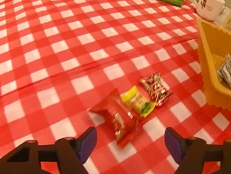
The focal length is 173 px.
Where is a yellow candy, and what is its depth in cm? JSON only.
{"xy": [137, 101], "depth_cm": 24.8}
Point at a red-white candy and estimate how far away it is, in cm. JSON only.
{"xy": [156, 89], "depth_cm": 26.6}
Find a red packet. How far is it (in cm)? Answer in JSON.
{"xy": [118, 119], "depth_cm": 20.6}
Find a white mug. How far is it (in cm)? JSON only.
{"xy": [209, 4], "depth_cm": 47.3}
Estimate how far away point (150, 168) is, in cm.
20.2
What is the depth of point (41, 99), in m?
0.224
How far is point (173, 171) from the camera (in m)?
0.204
